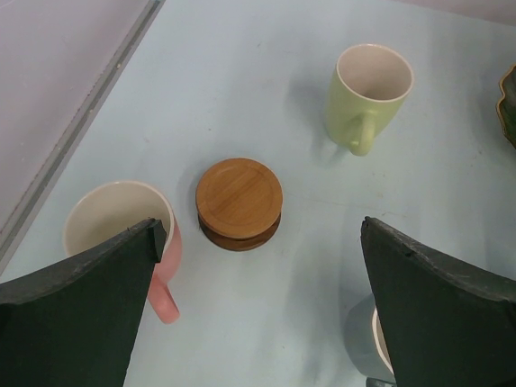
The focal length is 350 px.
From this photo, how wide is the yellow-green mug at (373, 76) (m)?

0.074 metres

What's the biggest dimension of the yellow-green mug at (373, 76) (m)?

0.116 metres

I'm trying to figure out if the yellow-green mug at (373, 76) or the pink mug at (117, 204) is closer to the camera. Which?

the pink mug

